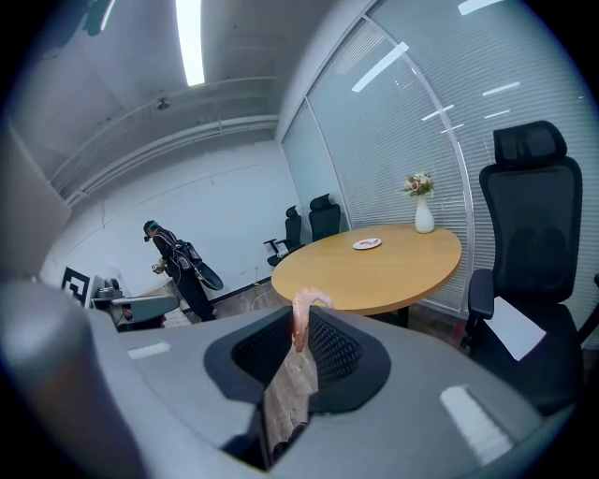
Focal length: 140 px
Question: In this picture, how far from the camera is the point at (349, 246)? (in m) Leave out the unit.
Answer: 0.77

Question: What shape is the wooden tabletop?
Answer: Round

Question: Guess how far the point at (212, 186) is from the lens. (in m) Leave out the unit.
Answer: 2.05

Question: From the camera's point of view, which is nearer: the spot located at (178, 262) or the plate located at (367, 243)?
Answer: plate

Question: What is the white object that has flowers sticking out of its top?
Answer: It is a vase.

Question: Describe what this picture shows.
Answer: A fisheye view of an office room shows a wooden table with a vase of flowers and a small plate on it, black office chairs around it, glass partitions with blinds, and a dark bag standing near the far wall.

